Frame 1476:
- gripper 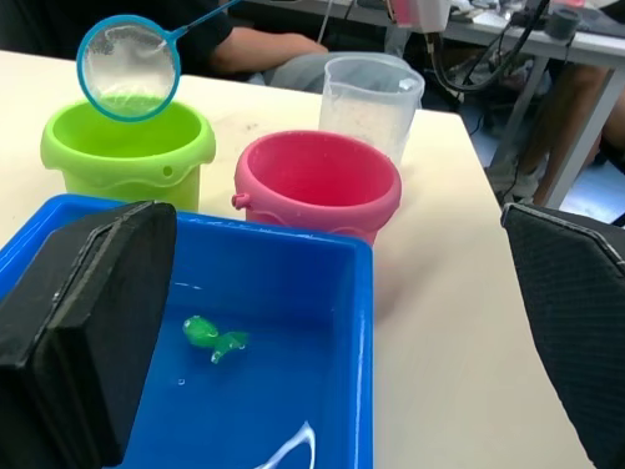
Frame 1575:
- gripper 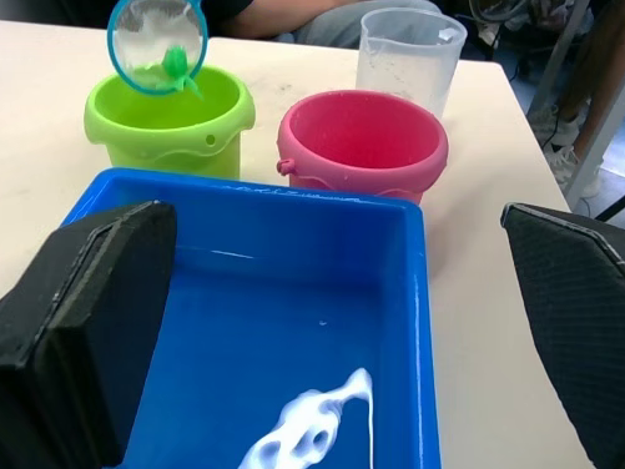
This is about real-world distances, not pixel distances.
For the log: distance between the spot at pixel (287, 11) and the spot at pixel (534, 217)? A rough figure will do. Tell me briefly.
About 37 inches.

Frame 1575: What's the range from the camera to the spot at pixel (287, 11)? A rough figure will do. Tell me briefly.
Maybe 37 inches.

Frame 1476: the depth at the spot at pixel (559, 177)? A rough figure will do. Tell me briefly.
About 44 inches from the camera.

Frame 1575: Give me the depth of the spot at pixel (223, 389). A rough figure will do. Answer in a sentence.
I'd say 10 inches.

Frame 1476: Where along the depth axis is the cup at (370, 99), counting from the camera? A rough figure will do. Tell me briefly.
Around 16 inches.

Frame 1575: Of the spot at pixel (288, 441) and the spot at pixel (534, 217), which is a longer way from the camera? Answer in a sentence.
That's the spot at pixel (288, 441).

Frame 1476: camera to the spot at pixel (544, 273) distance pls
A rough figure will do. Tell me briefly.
Looks like 3 inches.

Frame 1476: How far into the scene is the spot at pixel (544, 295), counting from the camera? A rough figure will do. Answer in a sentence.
It's roughly 3 inches from the lens.

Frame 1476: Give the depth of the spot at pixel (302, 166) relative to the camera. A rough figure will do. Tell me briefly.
About 15 inches from the camera.

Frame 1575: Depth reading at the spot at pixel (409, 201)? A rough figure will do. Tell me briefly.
Maybe 11 inches.

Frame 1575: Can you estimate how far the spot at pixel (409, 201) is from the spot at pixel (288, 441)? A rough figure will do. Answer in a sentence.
I'd say 6 inches.

